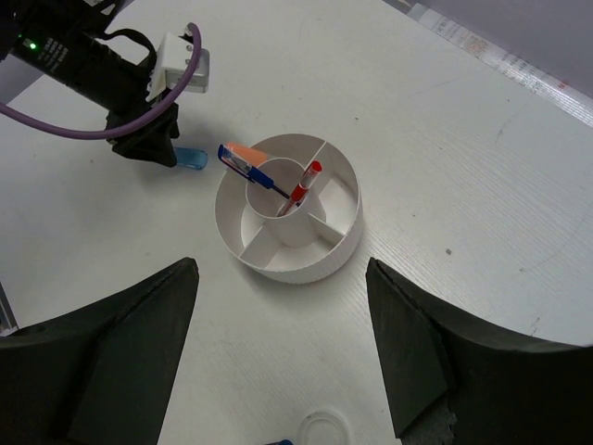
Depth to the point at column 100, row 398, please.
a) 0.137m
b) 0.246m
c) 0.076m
c
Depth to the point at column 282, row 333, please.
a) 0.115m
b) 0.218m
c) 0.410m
c
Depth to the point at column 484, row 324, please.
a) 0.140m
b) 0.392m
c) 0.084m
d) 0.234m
c
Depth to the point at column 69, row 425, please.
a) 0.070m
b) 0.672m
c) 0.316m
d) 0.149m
a
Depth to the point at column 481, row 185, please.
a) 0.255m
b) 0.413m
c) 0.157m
b
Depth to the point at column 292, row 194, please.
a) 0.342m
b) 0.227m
a
